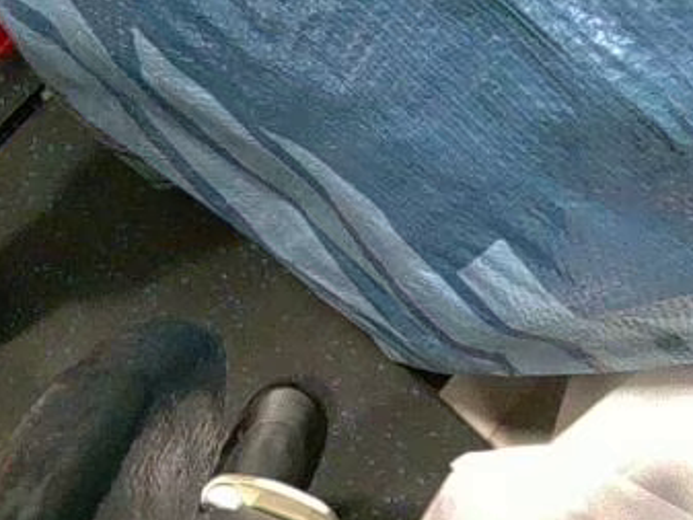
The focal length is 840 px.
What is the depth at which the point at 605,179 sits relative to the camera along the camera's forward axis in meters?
0.195

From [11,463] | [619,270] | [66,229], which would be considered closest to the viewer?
[11,463]

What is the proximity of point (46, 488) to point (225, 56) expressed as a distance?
0.212 metres

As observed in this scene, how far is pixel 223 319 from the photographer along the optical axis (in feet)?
2.229

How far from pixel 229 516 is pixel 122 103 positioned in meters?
0.191

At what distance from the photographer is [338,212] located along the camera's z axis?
327mm

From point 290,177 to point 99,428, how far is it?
27.1 centimetres

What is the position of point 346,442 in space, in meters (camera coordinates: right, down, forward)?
(0.000, 0.153, 0.686)

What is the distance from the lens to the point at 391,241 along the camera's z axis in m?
0.304

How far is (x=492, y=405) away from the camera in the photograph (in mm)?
731

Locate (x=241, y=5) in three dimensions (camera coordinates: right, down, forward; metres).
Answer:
(-0.028, -0.067, 0.228)

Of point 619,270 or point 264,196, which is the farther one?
point 264,196

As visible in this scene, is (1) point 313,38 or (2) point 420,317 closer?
(1) point 313,38

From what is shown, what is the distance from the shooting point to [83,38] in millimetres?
338

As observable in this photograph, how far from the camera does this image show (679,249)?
20.4 centimetres

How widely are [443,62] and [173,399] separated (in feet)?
0.449

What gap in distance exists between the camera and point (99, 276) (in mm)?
675

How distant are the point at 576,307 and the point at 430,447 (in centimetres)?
44.9

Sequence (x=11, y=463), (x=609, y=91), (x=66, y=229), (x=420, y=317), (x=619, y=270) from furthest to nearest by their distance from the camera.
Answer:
(x=66, y=229)
(x=420, y=317)
(x=619, y=270)
(x=609, y=91)
(x=11, y=463)

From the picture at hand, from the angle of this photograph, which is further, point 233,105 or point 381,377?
point 381,377

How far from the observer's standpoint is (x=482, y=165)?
0.718 ft

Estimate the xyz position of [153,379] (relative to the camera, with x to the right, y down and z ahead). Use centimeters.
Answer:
(-1.8, 1.1, 7.8)

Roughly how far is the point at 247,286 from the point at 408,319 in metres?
0.320
